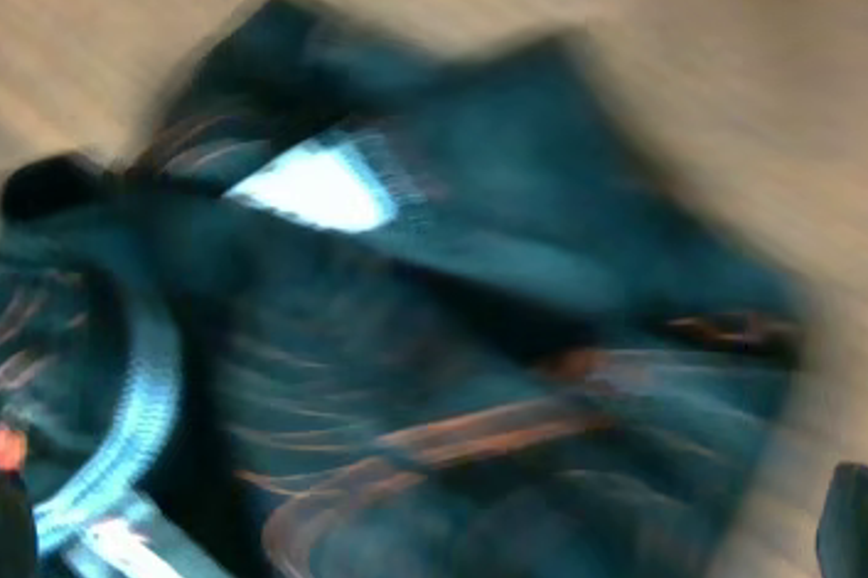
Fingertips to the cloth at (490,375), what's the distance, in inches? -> 5.1 inches
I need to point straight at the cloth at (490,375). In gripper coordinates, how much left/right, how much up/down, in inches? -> right 0.7 inches, down 2.2 inches
